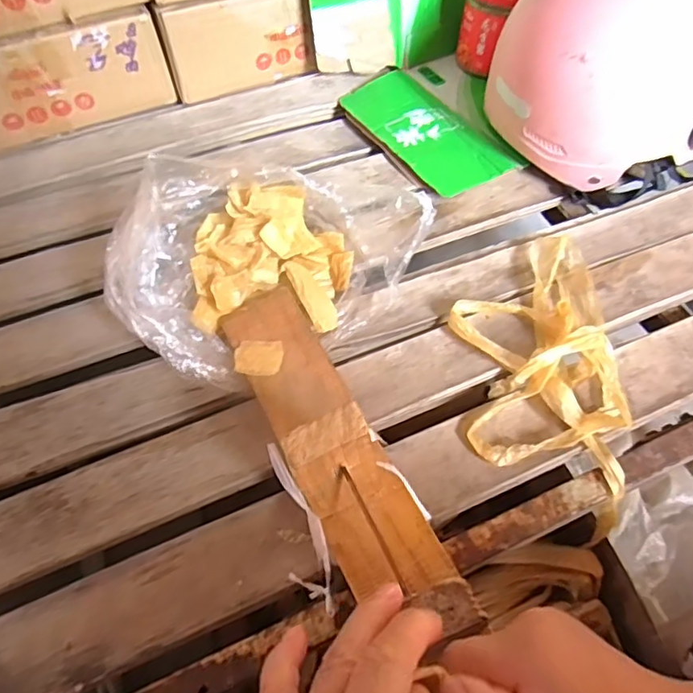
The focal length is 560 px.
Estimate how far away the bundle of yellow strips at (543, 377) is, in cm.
42.2
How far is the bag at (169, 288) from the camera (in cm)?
45.2
